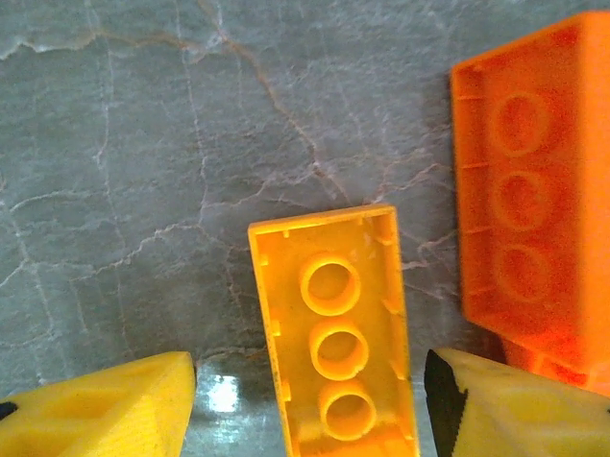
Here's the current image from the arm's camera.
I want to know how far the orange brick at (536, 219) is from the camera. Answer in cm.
It's roughly 8.3 centimetres from the lens.
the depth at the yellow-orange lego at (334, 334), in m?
0.091 metres.
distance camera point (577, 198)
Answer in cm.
Around 7.4 centimetres.
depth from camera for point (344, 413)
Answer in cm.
Roughly 9.5 centimetres from the viewpoint.
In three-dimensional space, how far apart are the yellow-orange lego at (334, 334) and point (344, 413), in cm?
Best guess: 2.2 centimetres.
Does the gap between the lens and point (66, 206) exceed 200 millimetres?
nope
